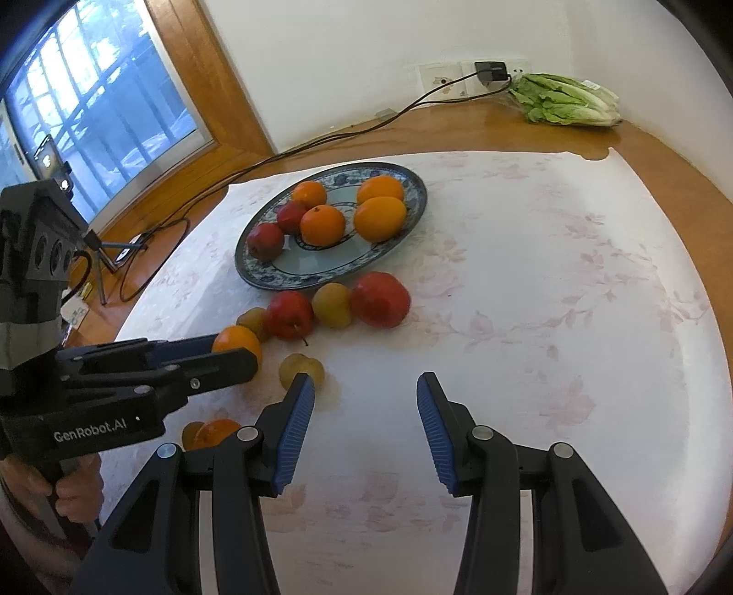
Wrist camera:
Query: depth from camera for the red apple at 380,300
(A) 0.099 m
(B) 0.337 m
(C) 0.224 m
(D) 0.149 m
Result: (D)
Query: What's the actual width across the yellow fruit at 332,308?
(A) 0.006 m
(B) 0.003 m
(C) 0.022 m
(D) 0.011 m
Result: (C)
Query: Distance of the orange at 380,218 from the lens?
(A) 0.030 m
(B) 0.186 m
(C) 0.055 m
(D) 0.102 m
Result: (B)
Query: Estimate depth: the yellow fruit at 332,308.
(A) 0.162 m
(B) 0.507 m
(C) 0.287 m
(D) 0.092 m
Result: (A)
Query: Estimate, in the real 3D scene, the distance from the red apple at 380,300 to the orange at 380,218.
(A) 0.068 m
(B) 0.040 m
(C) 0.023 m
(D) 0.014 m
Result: (A)
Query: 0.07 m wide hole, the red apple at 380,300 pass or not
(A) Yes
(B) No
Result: (A)
